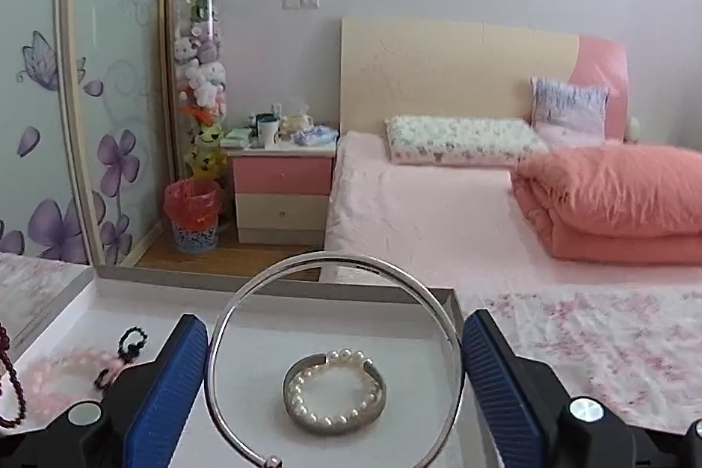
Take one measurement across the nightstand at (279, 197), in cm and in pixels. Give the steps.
True size: about 46.2 cm
Edge pixels: (279, 244), (281, 144)
Size in the image = sqrt((281 - 279)^2 + (244 - 144)^2) = 100 px
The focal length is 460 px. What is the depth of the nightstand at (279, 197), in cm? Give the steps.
Distance from the camera = focal length * true size / size in the image = 460 * 46.2 / 100 = 212.5 cm
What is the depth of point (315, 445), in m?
0.255
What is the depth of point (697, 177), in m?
1.006
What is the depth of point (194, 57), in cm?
199.9
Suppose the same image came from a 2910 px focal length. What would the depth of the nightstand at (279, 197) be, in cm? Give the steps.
Distance from the camera = focal length * true size / size in the image = 2910 * 46.2 / 100 = 1344.4 cm
